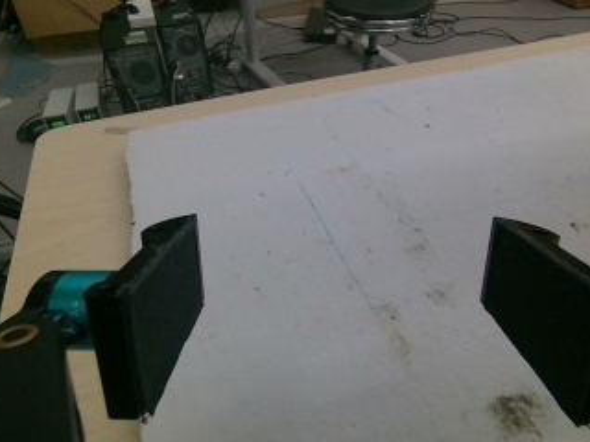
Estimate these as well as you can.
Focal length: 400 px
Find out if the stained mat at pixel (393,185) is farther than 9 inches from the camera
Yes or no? yes
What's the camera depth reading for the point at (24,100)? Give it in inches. 73.1 inches.
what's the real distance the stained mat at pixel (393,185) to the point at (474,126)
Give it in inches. About 5.0 inches, straight-line.
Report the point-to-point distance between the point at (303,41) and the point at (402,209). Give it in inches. Somewhere around 83.2 inches.
